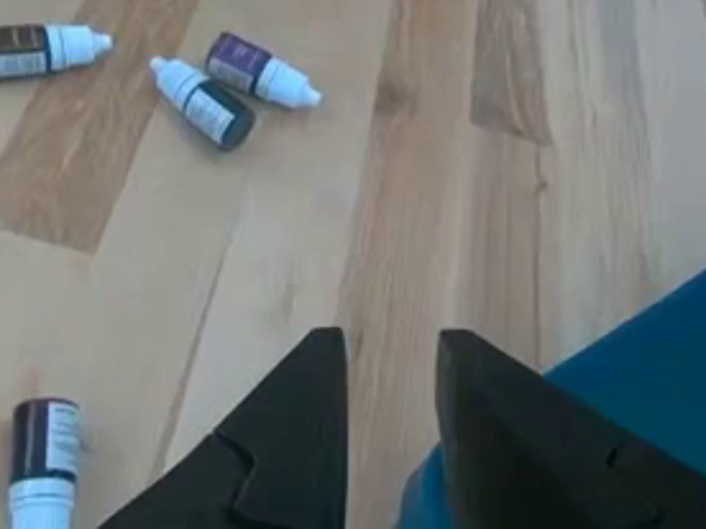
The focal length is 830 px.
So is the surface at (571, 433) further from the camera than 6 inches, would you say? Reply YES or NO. NO
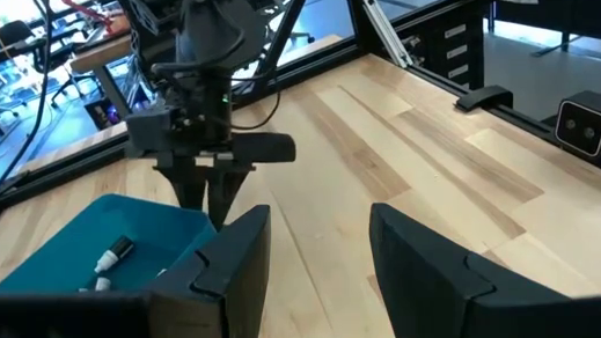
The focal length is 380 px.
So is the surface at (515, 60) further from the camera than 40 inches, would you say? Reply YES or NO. YES
